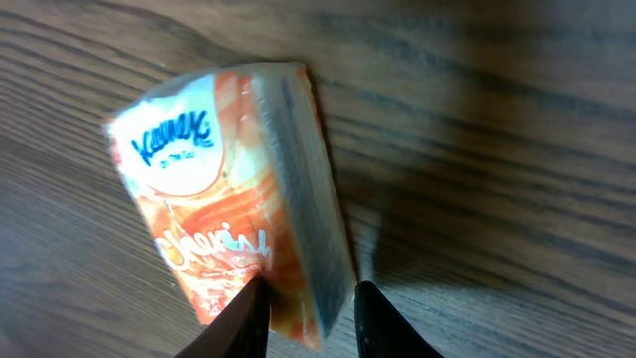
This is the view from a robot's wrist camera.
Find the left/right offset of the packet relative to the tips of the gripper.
left by 2 cm

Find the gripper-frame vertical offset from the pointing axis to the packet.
up by 5 cm

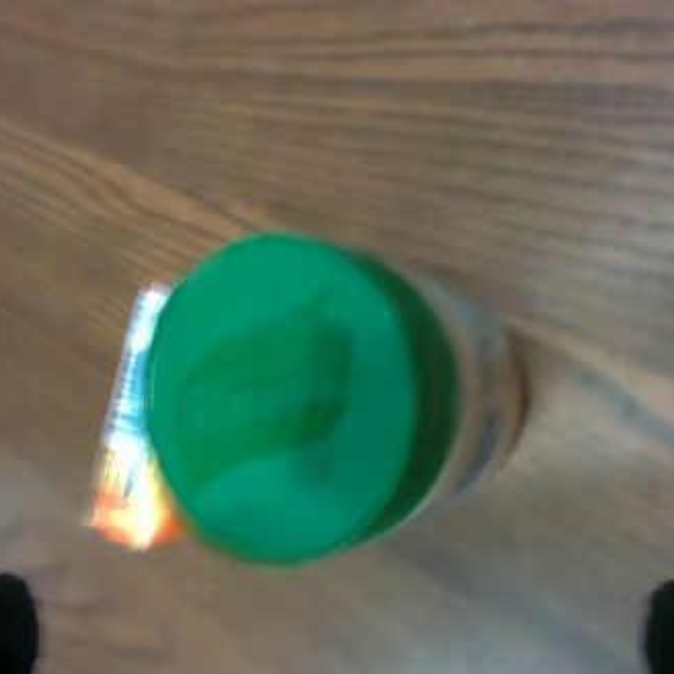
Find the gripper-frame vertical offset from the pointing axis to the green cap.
up by 2 cm

